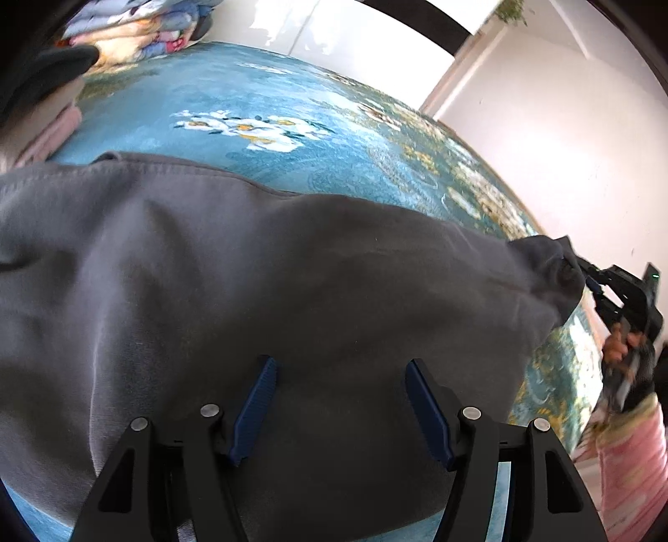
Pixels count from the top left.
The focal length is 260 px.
Given the grey sweatshirt at pixel [250, 292] and the blue floral bedspread at pixel [259, 104], the farther one from the lens is the blue floral bedspread.
Point [313, 143] has a depth from the camera of 29.8cm.
Point [295, 177] has a depth from the camera of 23.4cm.
From the viewpoint of this photo, point [343, 224] is 17.3cm away.
